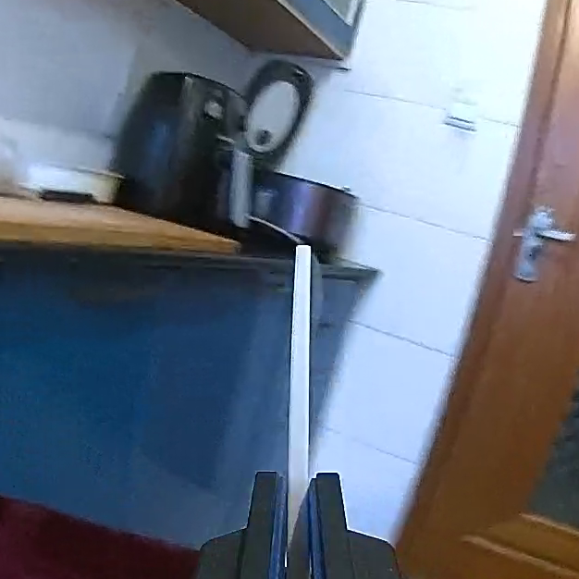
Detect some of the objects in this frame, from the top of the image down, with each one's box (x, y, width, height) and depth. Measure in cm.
black air fryer: [113, 72, 133, 156], 97.1 cm
dark cooking pot: [218, 167, 140, 93], 126.1 cm

